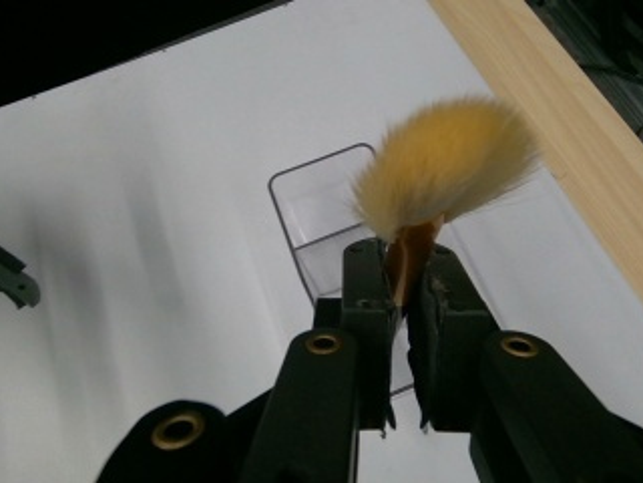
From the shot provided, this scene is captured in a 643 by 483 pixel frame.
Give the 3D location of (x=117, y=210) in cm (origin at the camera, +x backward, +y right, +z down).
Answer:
(-36.7, -16.5, -2.5)

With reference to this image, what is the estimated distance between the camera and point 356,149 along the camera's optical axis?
243mm

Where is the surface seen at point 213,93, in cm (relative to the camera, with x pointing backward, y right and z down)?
(-40.0, -9.6, -13.3)

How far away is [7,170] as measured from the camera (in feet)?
1.287

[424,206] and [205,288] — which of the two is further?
[205,288]

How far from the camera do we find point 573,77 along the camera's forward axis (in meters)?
0.393

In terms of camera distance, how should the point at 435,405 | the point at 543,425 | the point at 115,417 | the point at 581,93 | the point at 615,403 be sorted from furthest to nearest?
1. the point at 581,93
2. the point at 115,417
3. the point at 615,403
4. the point at 435,405
5. the point at 543,425

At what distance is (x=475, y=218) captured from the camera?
328 millimetres

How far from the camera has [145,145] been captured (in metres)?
0.387

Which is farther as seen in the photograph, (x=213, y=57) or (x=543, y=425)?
(x=213, y=57)

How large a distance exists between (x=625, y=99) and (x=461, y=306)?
1476mm

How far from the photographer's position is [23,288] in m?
0.246

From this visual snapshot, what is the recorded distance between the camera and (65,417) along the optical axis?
31.1 cm

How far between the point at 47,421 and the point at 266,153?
250 mm

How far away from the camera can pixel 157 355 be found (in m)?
0.318

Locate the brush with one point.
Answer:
(443, 166)

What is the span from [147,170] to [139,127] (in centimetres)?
4.5

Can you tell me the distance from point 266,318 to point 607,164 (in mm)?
312
